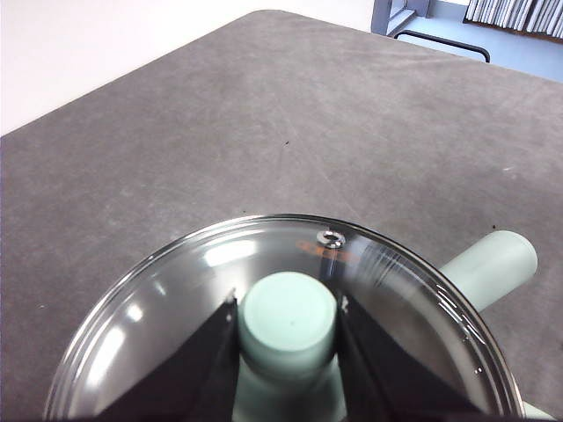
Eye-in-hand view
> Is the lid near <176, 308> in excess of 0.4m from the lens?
No
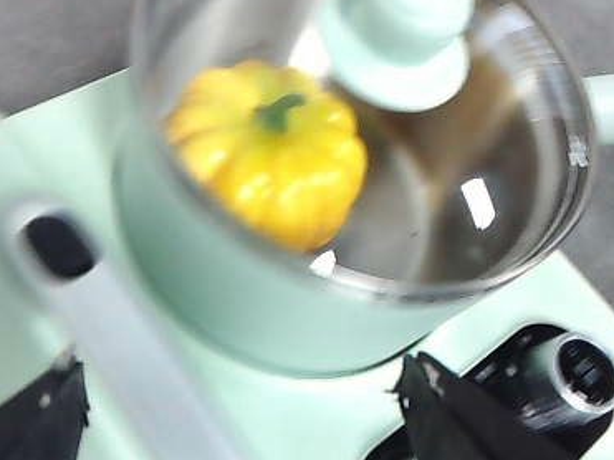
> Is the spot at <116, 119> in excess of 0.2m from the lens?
Yes
